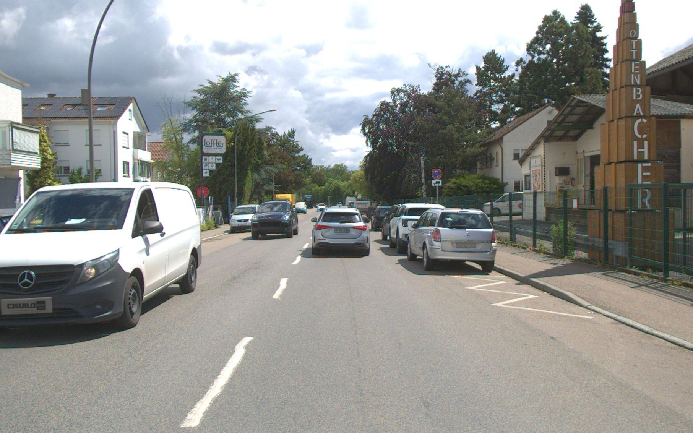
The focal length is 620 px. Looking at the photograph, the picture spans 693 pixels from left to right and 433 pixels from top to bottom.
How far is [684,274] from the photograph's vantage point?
36.4ft

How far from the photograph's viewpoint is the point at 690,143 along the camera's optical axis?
2709 cm

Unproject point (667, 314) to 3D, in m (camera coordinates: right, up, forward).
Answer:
(4.56, -1.32, 8.72)

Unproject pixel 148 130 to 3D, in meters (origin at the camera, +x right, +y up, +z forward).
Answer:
(-22.34, 9.32, 69.97)

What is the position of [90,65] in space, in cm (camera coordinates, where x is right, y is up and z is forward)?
(-901, 504, 2172)

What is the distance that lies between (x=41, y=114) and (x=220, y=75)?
1670cm

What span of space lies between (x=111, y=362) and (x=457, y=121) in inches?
2168

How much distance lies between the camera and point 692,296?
9837 millimetres

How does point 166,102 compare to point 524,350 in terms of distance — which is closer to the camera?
point 524,350

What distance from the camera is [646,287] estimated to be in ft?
35.4

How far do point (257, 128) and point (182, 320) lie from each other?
2153 inches

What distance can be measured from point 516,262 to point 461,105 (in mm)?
46286

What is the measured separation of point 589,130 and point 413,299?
30.7 metres

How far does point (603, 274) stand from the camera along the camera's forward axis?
12.6m

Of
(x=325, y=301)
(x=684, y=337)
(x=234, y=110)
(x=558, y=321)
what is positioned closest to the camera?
(x=684, y=337)

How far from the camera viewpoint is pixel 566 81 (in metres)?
71.3

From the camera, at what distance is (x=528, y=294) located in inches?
434

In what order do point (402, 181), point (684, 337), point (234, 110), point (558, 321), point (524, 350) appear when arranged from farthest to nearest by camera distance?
point (402, 181), point (234, 110), point (558, 321), point (684, 337), point (524, 350)

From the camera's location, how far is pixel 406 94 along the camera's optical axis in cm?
6682

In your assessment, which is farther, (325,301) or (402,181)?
(402,181)

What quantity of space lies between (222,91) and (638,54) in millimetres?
50360

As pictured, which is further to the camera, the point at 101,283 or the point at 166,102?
the point at 166,102

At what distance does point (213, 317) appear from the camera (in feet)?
28.4
